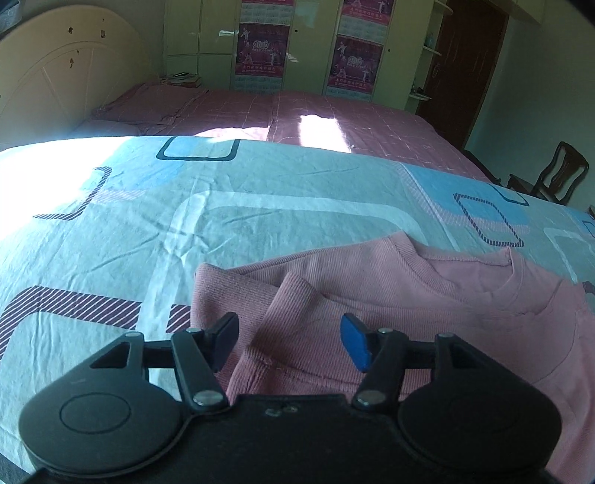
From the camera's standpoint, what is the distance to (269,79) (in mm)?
1905

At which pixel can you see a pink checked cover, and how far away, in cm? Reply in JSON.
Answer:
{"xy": [334, 118], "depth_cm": 121.1}

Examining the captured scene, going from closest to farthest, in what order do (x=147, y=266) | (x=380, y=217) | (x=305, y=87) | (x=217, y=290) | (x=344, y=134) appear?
(x=217, y=290), (x=147, y=266), (x=380, y=217), (x=344, y=134), (x=305, y=87)

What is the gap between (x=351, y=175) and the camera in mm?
337

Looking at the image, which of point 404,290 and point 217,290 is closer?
point 217,290

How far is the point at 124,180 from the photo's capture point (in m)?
0.275

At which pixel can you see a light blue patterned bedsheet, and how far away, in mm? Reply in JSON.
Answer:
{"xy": [223, 209], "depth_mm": 259}

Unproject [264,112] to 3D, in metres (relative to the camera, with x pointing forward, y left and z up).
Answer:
(1.259, 0.135, 0.702)

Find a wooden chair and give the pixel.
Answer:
(550, 175)

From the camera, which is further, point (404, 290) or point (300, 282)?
point (404, 290)

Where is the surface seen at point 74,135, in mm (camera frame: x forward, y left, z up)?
(833, 928, 505)

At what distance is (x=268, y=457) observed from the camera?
4.3 cm

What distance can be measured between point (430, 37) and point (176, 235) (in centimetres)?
298.3

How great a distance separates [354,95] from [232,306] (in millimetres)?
2377

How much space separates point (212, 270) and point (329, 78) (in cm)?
228.1

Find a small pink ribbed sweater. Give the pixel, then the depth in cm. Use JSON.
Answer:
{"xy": [427, 297], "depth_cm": 21.2}

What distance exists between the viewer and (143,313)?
173 millimetres

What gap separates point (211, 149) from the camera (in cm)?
34.0

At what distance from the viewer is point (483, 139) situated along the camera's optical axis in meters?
2.554

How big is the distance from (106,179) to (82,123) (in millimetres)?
1120

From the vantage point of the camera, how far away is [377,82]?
194.4 centimetres
